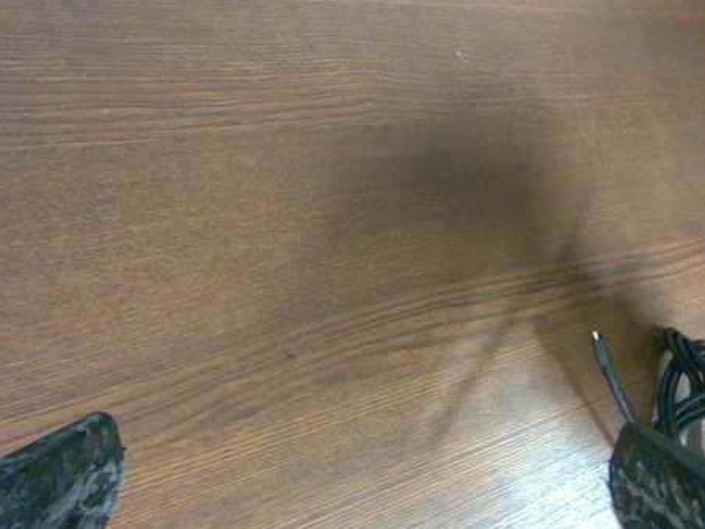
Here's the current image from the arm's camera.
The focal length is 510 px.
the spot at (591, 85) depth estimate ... 18.6 inches
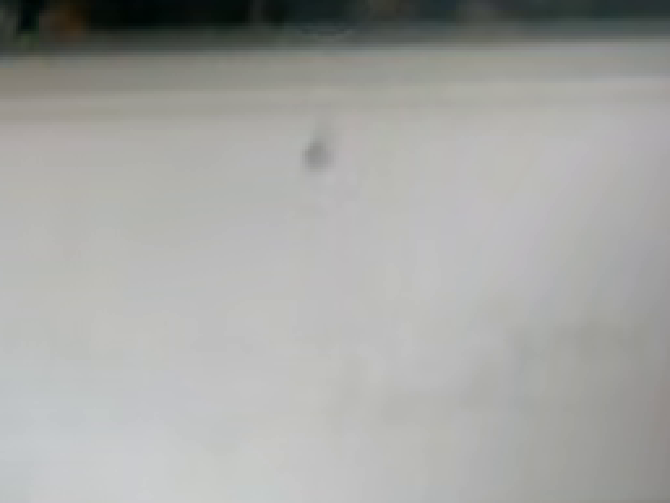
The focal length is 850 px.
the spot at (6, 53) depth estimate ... 21.5 inches
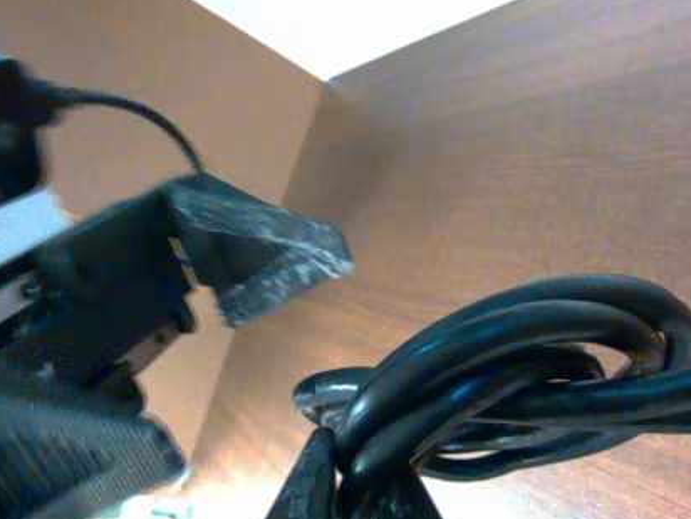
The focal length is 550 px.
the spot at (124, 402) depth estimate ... 7.7 inches
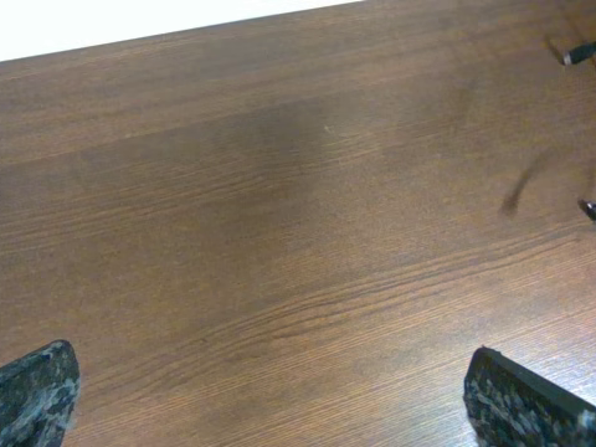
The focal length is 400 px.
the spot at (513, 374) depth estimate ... 3.2 inches
